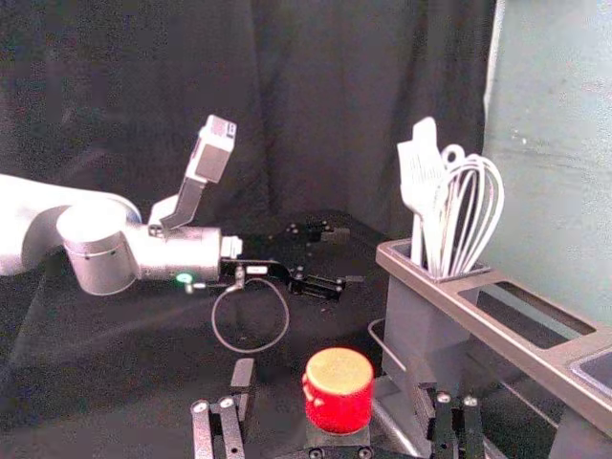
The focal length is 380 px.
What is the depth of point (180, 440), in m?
0.33
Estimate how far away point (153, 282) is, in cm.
56.7
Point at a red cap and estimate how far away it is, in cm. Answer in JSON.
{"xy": [338, 377], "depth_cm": 15.7}
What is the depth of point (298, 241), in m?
0.42
